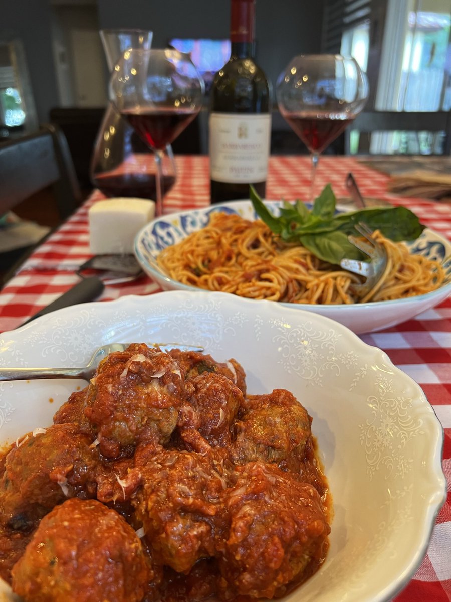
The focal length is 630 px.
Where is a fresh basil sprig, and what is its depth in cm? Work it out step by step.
Location: (334, 225)
Opposite edges: (261, 220), (423, 230)
Apparent size = sqrt((423 - 261)**2 + (230 - 220)**2) = 162 px
Physical size ~ 13.8 cm
Distance = focal length * physical size / apparent size = 630 * 13.8 / 162 = 53.7 cm
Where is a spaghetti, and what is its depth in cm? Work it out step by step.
Location: (285, 267)
Opposite edges: (162, 253), (441, 282)
Apparent size = sqrt((441 - 162)**2 + (282 - 253)**2) = 281 px
Physical size ~ 23.9 cm
Distance = focal length * physical size / apparent size = 630 * 23.9 / 281 = 53.6 cm
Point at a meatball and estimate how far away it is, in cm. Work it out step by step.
Location: (270, 533)
Opposite edges: (258, 597), (282, 470)
Apparent size = sqrt((282 - 258)**2 + (597 - 470)**2) = 129 px
Physical size ~ 6.5 cm
Distance = focal length * physical size / apparent size = 630 * 6.5 / 129 = 31.7 cm
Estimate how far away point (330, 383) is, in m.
0.39
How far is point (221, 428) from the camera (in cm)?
36.0
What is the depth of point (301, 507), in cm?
32.4
